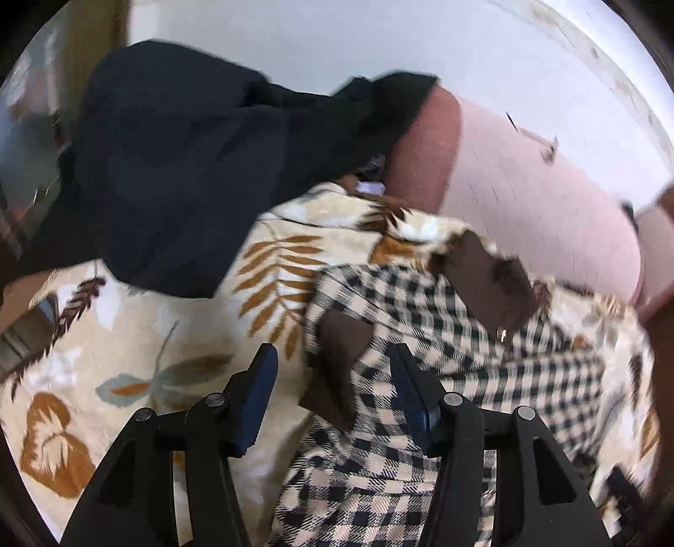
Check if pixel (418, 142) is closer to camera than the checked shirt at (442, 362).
no
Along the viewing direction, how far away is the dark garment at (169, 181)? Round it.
Close to 19 centimetres.
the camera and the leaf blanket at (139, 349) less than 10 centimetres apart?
no
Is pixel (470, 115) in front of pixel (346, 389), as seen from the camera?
no
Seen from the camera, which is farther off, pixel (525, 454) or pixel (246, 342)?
Looks like pixel (246, 342).
